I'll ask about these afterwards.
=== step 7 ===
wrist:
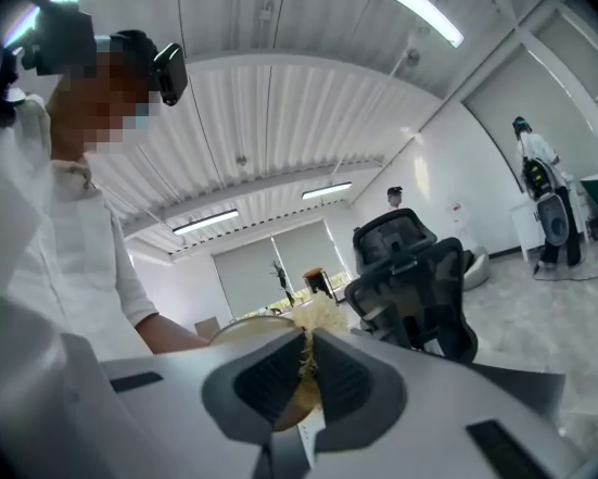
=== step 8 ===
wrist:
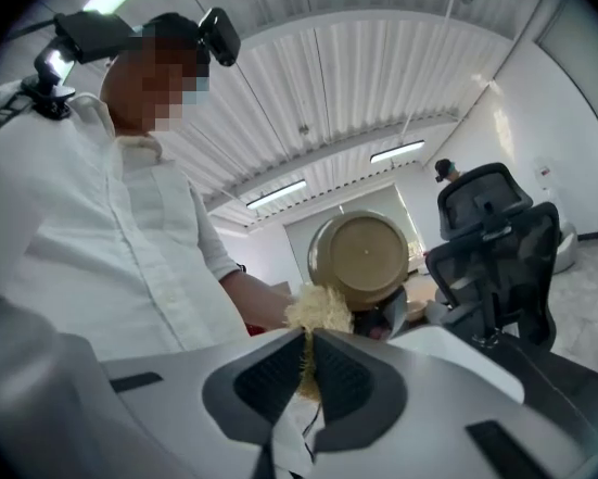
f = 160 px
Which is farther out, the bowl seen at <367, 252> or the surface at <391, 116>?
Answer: The surface at <391, 116>.
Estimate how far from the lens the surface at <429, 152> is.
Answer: About 3.14 meters.
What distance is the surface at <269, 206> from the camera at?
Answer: About 4.05 meters.
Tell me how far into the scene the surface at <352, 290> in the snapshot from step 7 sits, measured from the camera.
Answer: About 0.62 meters.
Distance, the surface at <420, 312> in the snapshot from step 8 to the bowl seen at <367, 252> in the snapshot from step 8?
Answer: About 0.61 meters.
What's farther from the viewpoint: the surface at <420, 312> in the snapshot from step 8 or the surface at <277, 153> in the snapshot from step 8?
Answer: The surface at <277, 153> in the snapshot from step 8.
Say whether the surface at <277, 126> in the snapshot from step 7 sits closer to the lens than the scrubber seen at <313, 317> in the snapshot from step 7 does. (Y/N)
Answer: N.
